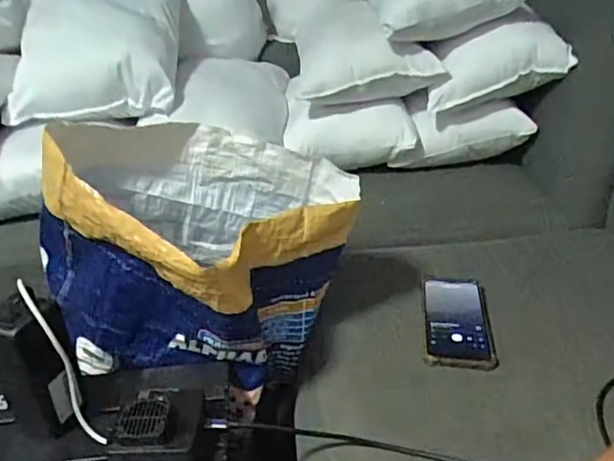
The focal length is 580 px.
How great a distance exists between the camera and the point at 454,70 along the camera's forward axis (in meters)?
1.051

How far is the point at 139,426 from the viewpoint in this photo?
1.650ft

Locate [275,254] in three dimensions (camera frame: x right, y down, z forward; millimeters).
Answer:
(-34, 26, 625)

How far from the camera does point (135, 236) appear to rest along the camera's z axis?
20.67 inches

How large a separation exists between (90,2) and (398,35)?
529mm

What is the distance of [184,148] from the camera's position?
0.713 m

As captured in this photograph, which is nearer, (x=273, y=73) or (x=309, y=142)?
(x=309, y=142)

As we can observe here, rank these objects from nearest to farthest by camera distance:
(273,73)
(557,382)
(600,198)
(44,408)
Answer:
1. (44,408)
2. (557,382)
3. (600,198)
4. (273,73)

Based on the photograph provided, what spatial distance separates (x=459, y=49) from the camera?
105.7 cm

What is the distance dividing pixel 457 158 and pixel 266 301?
0.631 meters

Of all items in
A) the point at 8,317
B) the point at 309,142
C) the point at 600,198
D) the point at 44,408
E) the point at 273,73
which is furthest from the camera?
the point at 273,73

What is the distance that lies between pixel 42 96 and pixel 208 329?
676 mm

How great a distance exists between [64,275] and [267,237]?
23.2 centimetres

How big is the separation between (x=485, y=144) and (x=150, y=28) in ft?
2.204

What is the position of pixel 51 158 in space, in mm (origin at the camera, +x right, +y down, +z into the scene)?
(-262, -74, 597)

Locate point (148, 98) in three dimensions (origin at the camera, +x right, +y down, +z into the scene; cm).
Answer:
(-28.7, -23.8, 105.2)

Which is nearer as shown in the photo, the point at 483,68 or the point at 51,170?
the point at 51,170

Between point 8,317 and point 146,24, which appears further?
point 146,24

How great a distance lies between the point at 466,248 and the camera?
932 millimetres

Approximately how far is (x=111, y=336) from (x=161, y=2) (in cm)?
74.6

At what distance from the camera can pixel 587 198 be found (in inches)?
37.45

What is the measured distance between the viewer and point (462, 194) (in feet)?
3.866

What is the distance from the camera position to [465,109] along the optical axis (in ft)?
3.559
